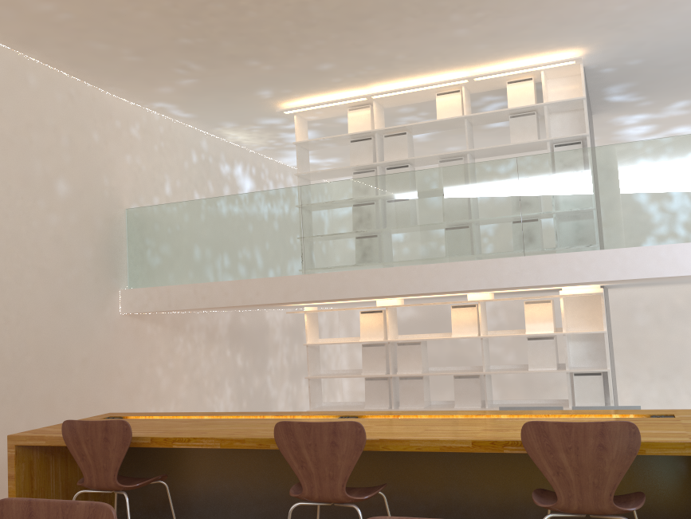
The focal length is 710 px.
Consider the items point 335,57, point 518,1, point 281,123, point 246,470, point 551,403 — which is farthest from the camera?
point 281,123

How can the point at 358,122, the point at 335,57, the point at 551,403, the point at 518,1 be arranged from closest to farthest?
the point at 518,1
the point at 335,57
the point at 551,403
the point at 358,122

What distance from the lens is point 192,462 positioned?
3959 millimetres

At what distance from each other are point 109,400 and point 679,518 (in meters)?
4.79

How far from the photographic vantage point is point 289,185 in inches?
400

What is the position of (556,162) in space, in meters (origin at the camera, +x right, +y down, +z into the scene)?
(1.58, -0.73, 5.27)

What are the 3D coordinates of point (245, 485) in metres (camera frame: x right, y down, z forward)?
(-0.54, 1.22, 3.83)

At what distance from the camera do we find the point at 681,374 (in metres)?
9.61

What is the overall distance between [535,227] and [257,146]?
15.1 feet

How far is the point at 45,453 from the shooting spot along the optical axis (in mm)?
3672

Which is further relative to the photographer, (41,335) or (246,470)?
(41,335)

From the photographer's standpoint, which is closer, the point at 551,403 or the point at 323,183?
the point at 323,183

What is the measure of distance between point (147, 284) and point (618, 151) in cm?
421

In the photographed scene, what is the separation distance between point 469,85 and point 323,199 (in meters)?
1.95

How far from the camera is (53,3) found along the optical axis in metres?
4.94

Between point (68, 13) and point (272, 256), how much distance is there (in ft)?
8.00

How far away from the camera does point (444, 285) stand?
5421mm

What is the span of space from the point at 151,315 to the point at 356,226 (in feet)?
7.97

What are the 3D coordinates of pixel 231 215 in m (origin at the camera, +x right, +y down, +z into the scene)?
(-1.01, -0.39, 6.27)

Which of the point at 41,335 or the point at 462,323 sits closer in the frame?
the point at 41,335

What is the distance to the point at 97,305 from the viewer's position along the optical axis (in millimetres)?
6240

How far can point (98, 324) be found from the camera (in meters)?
6.23

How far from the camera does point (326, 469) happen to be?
2749 millimetres
